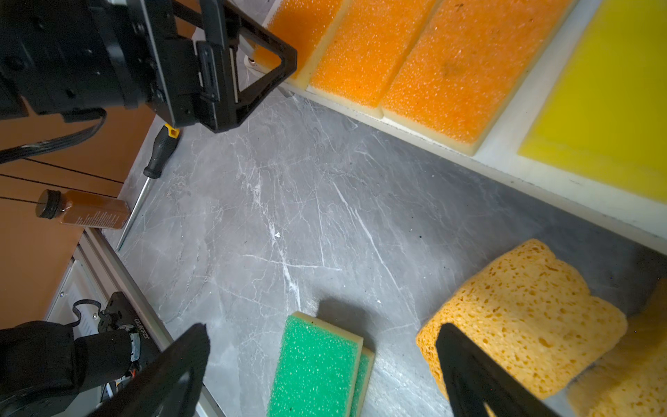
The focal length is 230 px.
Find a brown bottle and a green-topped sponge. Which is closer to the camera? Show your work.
Brown bottle: pixel (77, 207), depth ≈ 38.1 cm
Green-topped sponge: pixel (367, 359), depth ≈ 20.0 cm
Depths: 20.0 < 38.1
Closer to the camera: green-topped sponge
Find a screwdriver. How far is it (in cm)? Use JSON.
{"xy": [165, 144], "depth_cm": 40.6}
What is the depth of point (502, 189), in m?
0.197
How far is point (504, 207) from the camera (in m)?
0.193
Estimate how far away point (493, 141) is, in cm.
14.9
